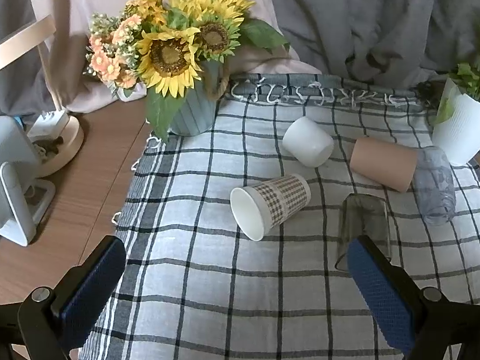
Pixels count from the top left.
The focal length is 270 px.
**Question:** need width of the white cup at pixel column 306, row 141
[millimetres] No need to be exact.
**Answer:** About 81 millimeters.

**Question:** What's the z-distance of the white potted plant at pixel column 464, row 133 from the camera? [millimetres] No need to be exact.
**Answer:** About 365 millimeters.

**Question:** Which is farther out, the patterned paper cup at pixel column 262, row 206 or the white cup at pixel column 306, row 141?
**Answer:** The white cup.

